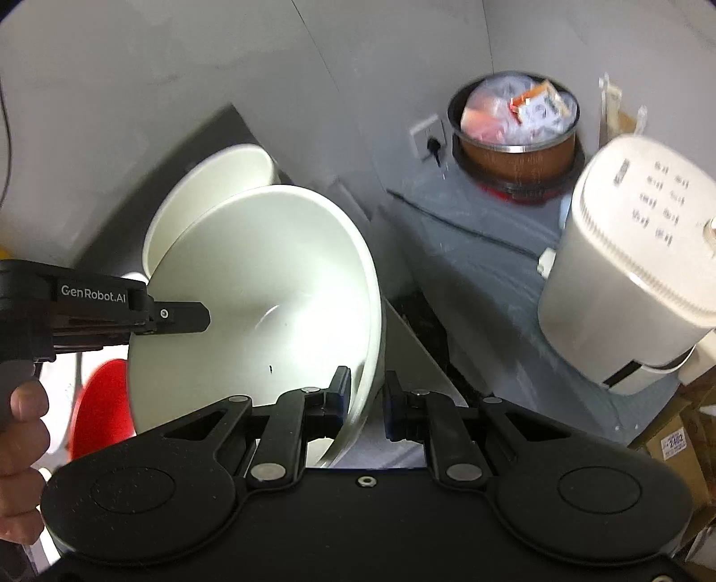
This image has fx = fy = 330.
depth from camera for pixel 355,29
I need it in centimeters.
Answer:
About 40.8 cm.
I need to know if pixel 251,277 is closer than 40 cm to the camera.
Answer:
Yes.
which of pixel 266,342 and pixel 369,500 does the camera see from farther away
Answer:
It would be pixel 266,342.
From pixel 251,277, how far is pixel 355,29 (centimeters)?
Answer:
About 48.9 cm apart.
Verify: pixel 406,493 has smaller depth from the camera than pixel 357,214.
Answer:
Yes.
